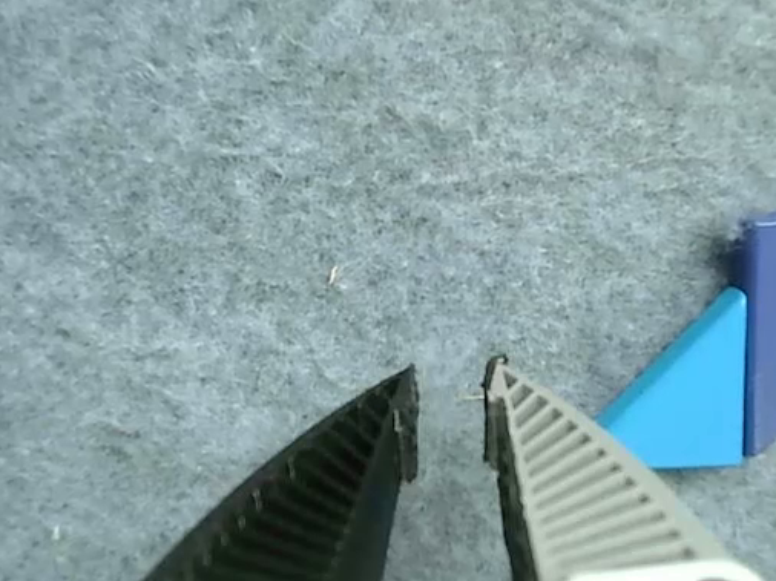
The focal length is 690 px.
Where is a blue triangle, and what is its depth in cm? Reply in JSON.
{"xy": [677, 417], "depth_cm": 13.2}
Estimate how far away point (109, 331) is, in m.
0.140
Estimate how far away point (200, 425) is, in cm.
14.3
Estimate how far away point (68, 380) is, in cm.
14.2
